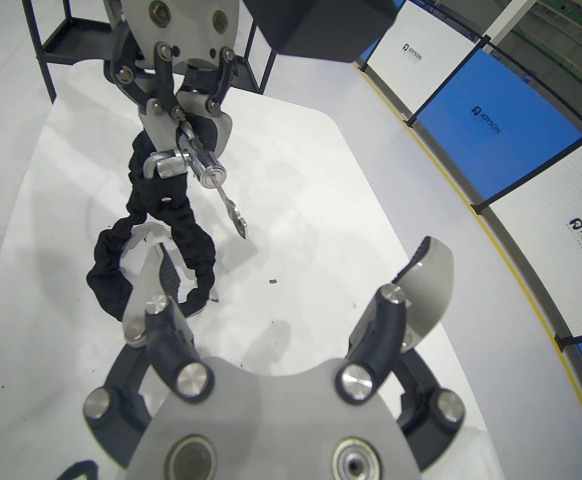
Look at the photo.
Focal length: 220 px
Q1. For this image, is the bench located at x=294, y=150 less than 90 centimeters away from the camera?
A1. Yes.

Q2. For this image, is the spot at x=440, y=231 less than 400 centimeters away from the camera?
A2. Yes.

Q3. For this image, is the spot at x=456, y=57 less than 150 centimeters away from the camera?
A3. No.

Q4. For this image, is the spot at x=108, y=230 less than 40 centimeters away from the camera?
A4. Yes.

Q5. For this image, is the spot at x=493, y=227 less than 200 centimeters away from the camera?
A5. No.

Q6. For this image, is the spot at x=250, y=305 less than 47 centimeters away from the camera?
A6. Yes.

